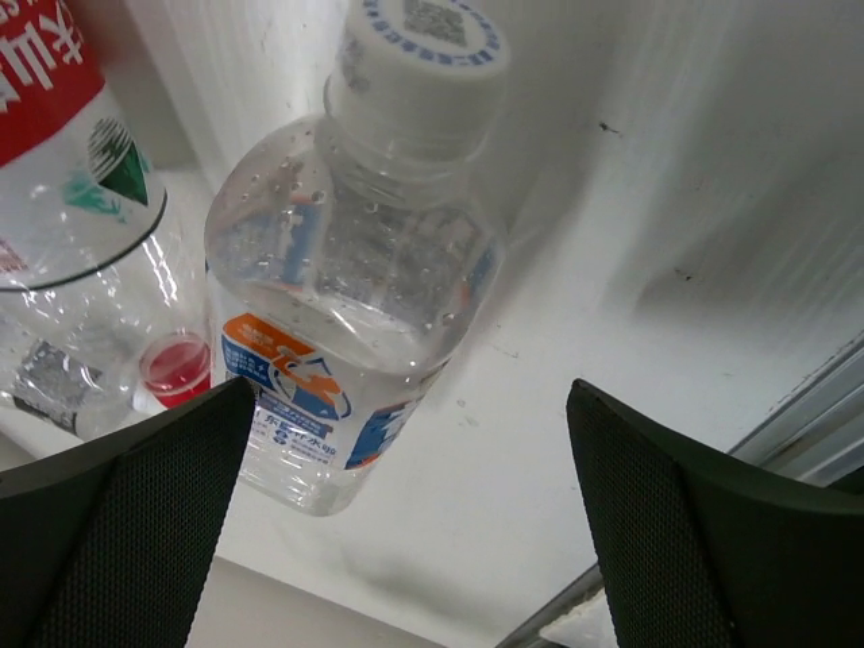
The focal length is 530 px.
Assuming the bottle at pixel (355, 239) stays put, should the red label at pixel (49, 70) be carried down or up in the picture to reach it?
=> down
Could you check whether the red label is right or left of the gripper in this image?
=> left
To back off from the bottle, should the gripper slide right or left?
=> right
